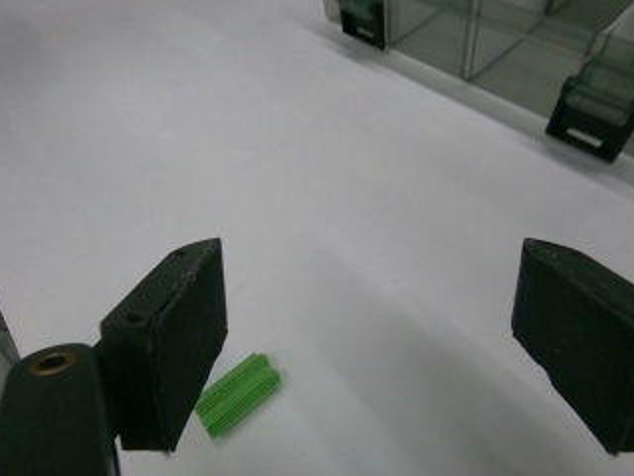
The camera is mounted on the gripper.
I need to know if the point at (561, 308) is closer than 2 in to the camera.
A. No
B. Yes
A
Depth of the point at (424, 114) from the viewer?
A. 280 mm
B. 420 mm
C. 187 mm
C
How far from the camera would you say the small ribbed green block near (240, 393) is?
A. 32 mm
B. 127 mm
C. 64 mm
B
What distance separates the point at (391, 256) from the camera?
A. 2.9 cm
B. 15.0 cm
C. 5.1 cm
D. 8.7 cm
B
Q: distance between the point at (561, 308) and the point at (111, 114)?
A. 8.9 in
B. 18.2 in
A
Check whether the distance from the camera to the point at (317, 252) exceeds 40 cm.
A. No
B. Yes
A
